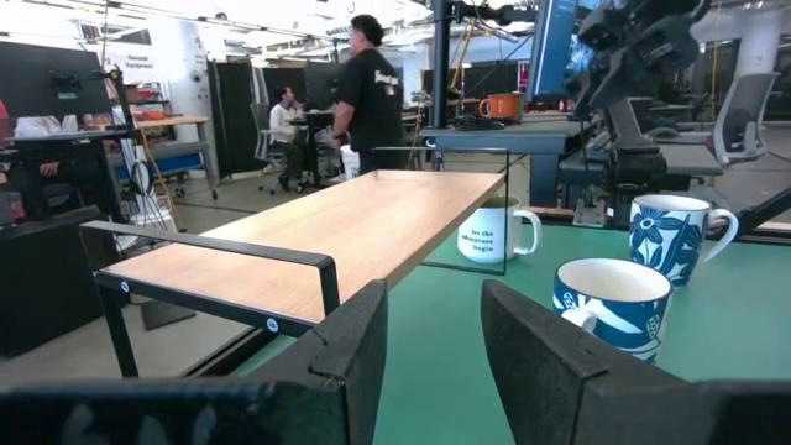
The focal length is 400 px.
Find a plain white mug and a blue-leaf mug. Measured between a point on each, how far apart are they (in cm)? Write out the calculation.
Plain white mug: pixel (482, 241), depth: about 55.9 cm
Blue-leaf mug: pixel (669, 221), depth: about 47.4 cm
Offset in the image plane: about 20.8 cm
Depth offset = 55.9 - 47.4 = 8.5 cm
Straight-line distance = sqrt(offset in the image plane^2 + depth offset^2) = sqrt(20.8^2 + 8.5^2) = 22.5 cm
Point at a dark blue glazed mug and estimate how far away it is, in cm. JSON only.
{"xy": [622, 303], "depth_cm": 27.1}
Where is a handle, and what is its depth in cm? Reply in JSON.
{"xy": [520, 251], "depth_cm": 60.1}
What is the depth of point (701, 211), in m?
0.47
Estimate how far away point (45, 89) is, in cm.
179.1
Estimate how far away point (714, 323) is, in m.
0.43
